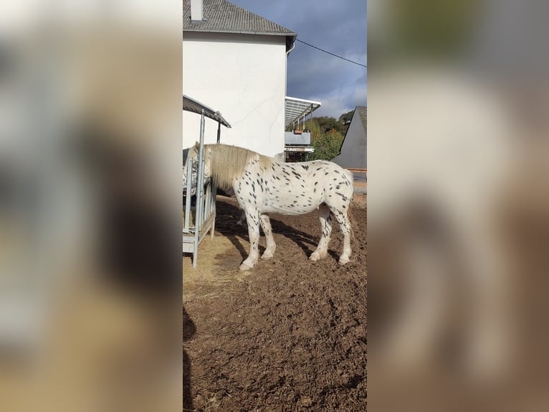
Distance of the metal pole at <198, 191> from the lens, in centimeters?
438.9cm

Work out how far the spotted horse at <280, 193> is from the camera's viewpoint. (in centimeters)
470.4cm

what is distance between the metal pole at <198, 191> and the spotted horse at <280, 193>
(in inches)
42.6in

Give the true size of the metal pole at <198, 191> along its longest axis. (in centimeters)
197.7cm

